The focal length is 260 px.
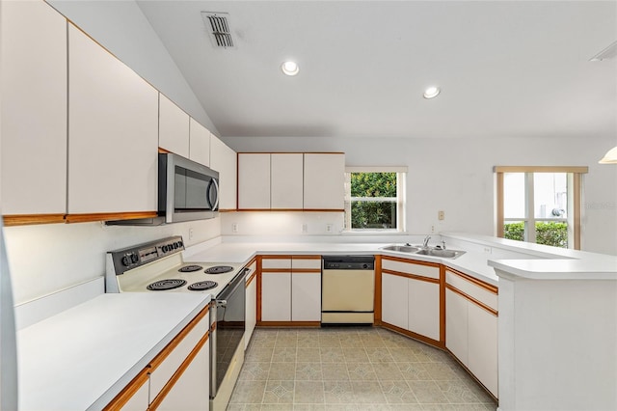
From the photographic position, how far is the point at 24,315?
1.04 m

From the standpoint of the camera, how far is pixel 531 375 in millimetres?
1437

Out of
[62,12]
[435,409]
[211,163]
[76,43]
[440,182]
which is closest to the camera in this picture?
[76,43]

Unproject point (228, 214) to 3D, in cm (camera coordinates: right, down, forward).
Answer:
(-105, 12, 348)

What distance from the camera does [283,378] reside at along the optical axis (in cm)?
207

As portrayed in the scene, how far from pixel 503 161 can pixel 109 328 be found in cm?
426

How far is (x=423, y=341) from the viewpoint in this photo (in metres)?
2.59

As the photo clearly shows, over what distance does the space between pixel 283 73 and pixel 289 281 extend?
2.09 meters

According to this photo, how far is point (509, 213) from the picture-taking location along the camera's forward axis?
11.6 feet

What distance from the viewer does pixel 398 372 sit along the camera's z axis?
2.15 metres

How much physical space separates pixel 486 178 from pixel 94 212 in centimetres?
401

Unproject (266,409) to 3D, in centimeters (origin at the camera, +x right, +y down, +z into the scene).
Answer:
(-28, 136, 177)

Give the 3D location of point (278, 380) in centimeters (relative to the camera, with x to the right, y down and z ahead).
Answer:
(-24, 136, 205)

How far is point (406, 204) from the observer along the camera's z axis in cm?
347

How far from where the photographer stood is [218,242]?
3332 mm

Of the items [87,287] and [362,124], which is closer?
[87,287]

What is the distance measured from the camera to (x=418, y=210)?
136 inches

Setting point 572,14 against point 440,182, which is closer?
point 572,14

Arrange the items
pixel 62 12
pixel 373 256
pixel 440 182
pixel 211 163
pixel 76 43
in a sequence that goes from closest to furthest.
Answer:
pixel 76 43
pixel 62 12
pixel 211 163
pixel 373 256
pixel 440 182

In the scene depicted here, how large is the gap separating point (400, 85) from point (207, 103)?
78.7 inches

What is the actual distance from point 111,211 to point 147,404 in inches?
29.2

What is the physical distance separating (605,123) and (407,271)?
10.1 ft

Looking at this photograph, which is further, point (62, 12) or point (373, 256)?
point (373, 256)
